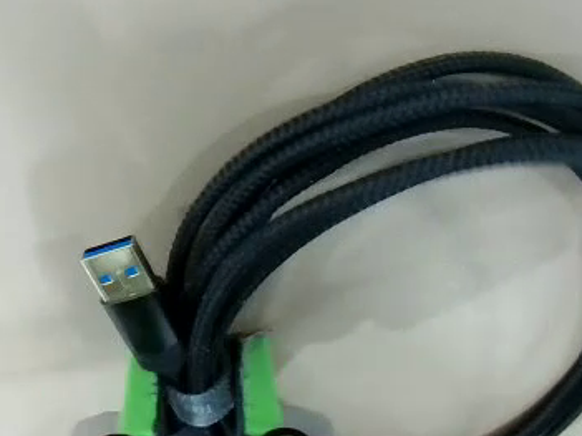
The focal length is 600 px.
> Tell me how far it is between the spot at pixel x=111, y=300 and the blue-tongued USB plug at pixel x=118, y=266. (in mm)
~8 mm
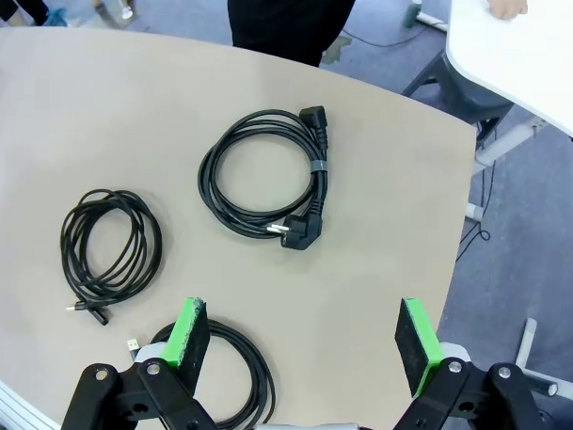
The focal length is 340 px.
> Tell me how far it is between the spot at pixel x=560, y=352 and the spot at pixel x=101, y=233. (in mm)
~1858 mm
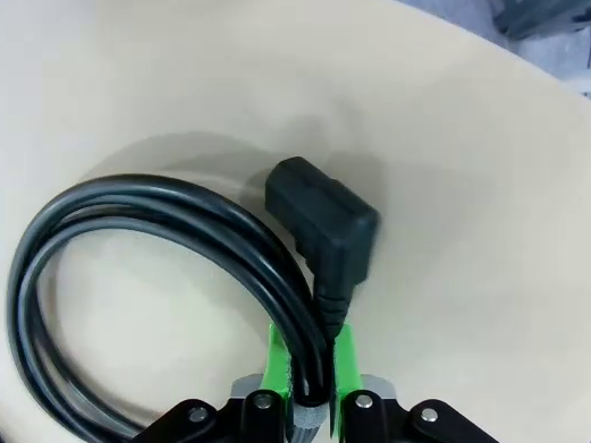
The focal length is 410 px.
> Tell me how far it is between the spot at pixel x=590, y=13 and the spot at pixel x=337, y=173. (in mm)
~1140 mm
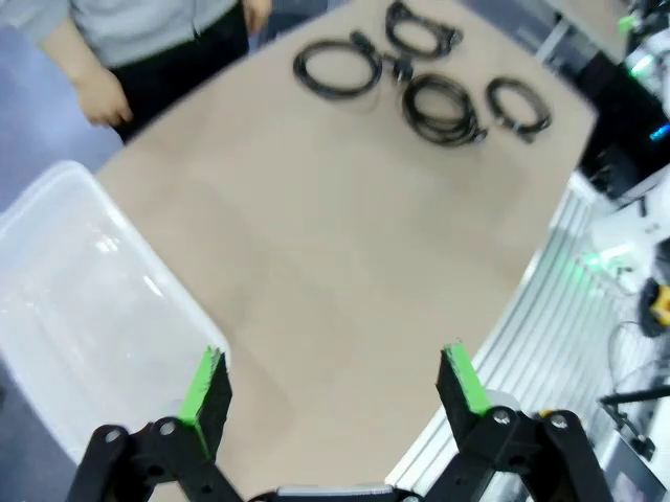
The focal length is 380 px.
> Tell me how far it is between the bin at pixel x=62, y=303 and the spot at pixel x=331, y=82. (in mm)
~551 mm
